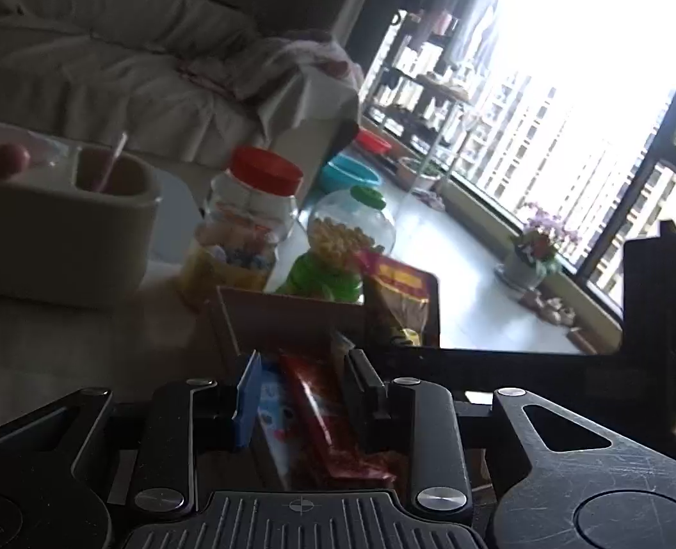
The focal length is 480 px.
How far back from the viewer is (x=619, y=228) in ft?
8.13

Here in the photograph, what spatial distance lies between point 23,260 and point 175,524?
1.042 feet

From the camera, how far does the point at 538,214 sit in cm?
288.4

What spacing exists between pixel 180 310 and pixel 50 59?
1194 mm

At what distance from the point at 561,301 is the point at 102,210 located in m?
2.77

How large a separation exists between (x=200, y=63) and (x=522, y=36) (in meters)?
2.34

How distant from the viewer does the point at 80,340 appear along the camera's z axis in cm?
31.5

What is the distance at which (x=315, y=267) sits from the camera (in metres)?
0.46

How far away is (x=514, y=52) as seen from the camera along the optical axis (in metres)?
2.87

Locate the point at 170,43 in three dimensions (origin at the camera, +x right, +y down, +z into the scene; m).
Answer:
(-0.678, -0.950, 1.706)

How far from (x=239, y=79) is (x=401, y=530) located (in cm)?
168.0

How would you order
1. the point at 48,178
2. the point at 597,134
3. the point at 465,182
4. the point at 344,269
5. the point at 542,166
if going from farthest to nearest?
the point at 465,182 → the point at 542,166 → the point at 597,134 → the point at 344,269 → the point at 48,178

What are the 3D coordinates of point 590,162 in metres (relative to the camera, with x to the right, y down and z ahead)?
(1.587, -0.666, 2.608)

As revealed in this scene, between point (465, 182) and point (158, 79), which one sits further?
point (465, 182)

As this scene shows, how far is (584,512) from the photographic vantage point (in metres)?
0.05

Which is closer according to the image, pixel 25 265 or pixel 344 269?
pixel 25 265

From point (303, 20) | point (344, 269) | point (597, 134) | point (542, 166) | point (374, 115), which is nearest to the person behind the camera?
point (344, 269)

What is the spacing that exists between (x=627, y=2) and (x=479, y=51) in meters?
1.15

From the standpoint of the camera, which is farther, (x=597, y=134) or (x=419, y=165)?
(x=419, y=165)

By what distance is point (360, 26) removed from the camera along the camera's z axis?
6.234 feet

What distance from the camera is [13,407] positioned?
0.24 m

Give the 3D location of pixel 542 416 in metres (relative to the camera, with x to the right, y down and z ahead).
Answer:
(0.041, 0.029, 0.087)

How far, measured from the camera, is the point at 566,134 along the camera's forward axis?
8.891ft
